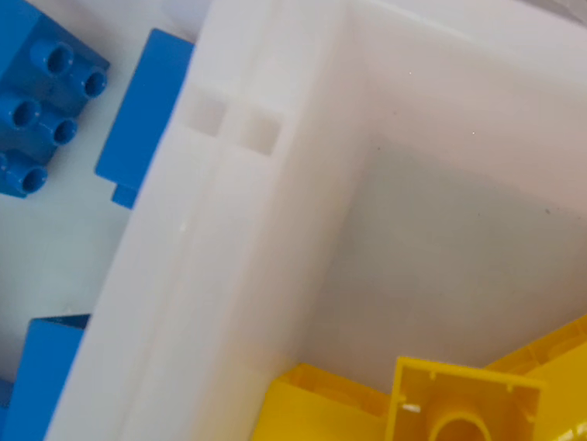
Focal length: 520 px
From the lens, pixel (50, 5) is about 180 millimetres away.
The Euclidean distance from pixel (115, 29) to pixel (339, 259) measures 92 millimetres.
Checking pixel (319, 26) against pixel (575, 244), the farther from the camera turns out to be pixel (575, 244).
